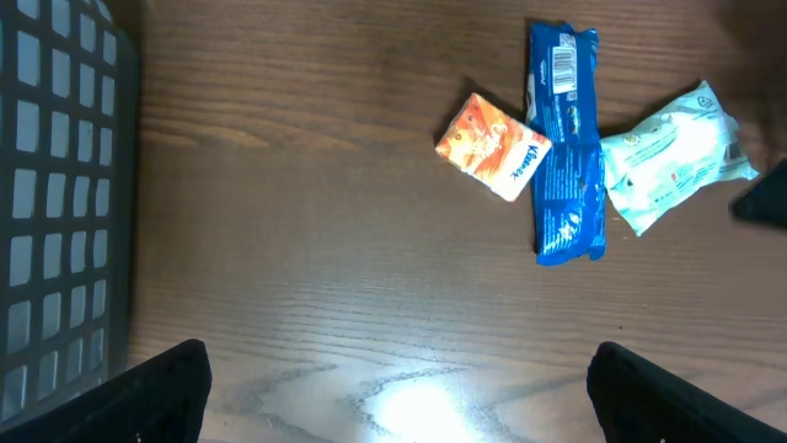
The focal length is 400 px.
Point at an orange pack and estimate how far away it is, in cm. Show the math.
Position in the image: (492, 145)
Edge pixels: (452, 120), (533, 174)
Size in the image = sqrt((533 - 452)^2 + (174 - 120)^2) = 97 px
Actual size: about 7.3 cm
Distance from the camera = focal length * actual size / size in the image = 400 * 7.3 / 97 = 30.1 cm
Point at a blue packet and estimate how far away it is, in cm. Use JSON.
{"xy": [566, 147], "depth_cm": 29.8}
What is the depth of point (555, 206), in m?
0.30
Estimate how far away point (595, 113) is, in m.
0.30
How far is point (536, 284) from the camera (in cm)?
33.1
